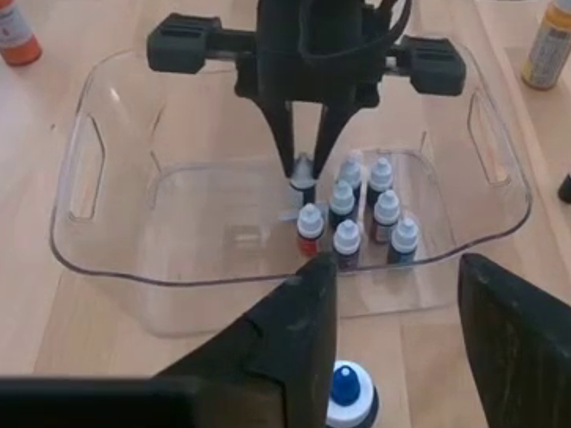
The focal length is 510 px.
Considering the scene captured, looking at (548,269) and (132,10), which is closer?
(548,269)

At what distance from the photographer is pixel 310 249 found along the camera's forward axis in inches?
14.44

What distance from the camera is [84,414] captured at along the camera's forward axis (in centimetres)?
3.8

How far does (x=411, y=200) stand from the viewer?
0.400 metres

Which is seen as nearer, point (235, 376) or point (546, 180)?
point (235, 376)

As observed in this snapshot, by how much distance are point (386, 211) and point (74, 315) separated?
22.1 centimetres

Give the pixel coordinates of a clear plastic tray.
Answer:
(95,181)

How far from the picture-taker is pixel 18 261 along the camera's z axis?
388mm

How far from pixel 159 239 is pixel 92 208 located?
0.062 meters

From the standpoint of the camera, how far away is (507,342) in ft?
0.248

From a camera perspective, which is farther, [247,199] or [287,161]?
[247,199]

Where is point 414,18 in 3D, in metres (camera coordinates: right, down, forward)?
(0.142, -0.215, 0.544)

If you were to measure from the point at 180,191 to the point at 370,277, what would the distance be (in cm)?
16.7

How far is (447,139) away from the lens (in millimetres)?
437

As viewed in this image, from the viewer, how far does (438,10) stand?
551 millimetres

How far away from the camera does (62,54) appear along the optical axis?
1.732 ft

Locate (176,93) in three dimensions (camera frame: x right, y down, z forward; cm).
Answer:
(-9.9, -11.1, 48.6)

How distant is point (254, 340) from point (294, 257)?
306 millimetres

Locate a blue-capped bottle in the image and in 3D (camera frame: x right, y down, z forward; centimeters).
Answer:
[343, 402], at (2.7, 8.5, 23.2)
